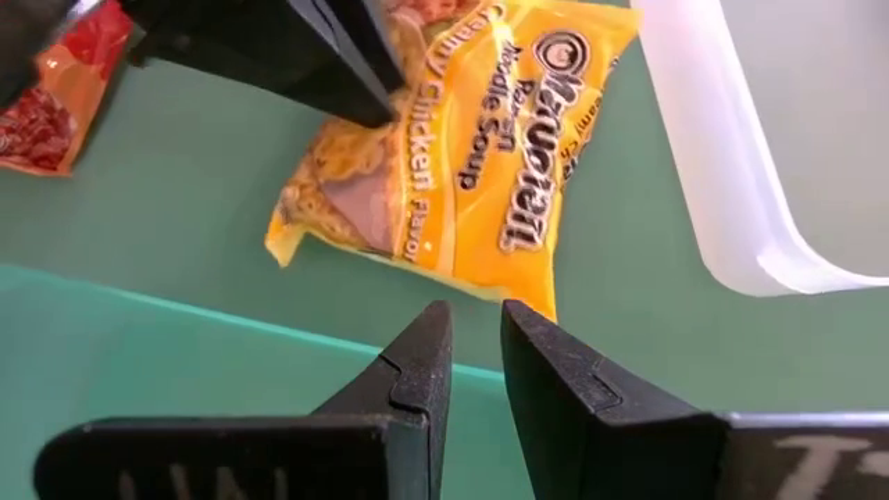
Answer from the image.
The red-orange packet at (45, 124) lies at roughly 21.9 centimeters from the camera.
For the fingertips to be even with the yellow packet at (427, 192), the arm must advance 6.9 centimeters.
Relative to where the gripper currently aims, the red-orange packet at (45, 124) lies 20.5 centimeters to the left and 3.7 centimeters up.
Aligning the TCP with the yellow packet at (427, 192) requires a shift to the left.
